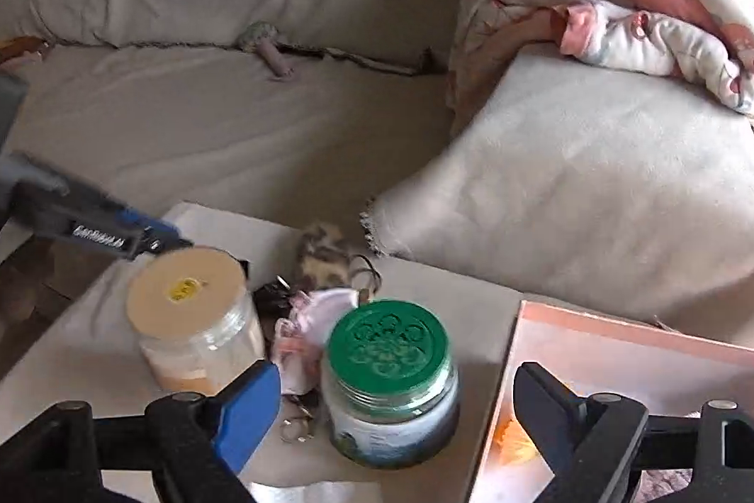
front-most of the pink box, the green-lidded jar: the green-lidded jar
the green-lidded jar width: 7.5 cm
